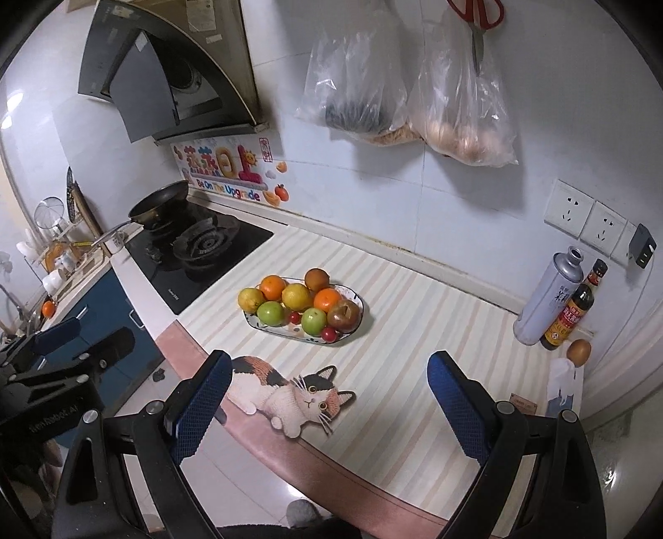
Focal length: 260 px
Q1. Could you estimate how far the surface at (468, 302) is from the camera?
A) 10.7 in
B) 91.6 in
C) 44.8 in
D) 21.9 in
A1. D

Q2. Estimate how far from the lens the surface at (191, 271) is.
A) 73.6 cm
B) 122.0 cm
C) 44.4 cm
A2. A

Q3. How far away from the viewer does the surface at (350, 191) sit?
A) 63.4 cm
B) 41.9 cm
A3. A

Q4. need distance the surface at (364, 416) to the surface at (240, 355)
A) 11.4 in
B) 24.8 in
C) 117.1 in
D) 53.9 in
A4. A

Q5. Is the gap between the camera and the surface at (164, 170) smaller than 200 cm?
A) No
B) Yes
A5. B

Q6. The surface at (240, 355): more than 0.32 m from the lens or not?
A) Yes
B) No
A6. A

